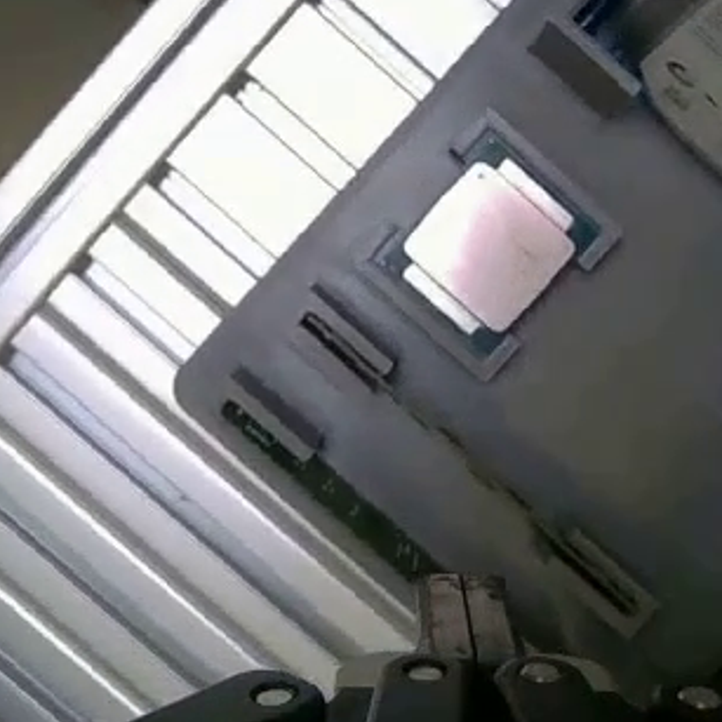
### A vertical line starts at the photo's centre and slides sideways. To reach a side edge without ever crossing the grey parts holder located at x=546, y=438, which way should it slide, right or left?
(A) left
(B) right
A

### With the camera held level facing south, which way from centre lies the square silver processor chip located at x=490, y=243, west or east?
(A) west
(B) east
A

